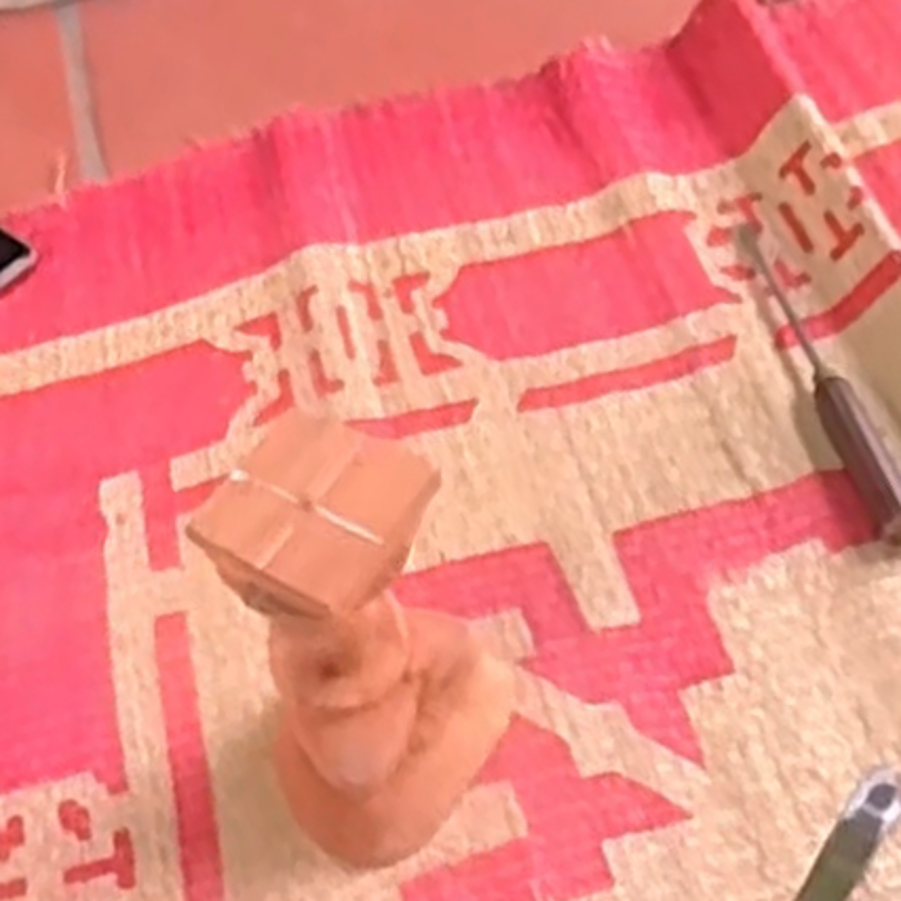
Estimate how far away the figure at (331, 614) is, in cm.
67.0
